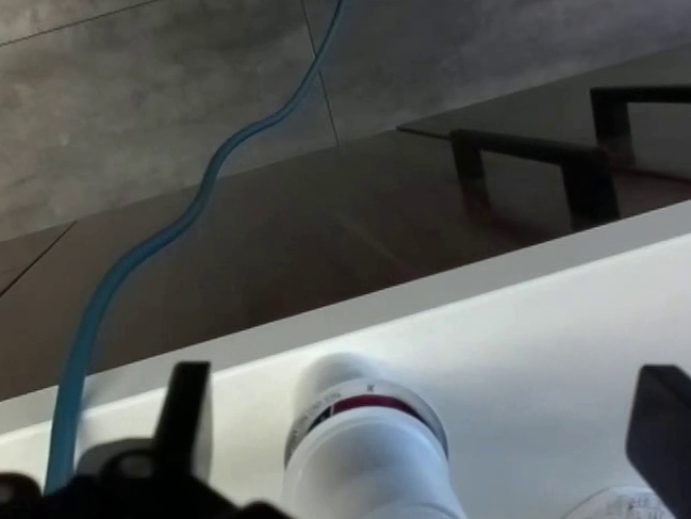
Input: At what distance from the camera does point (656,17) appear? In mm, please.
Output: Estimated at 1164 millimeters.
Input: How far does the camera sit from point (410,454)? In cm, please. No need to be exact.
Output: 21 centimeters.
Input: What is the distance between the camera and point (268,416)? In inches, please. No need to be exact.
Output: Looks like 11 inches.
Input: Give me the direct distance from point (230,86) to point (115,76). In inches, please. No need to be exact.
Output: Around 6 inches, point to point.
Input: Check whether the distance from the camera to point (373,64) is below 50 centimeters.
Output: nope
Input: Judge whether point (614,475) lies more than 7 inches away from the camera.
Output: yep
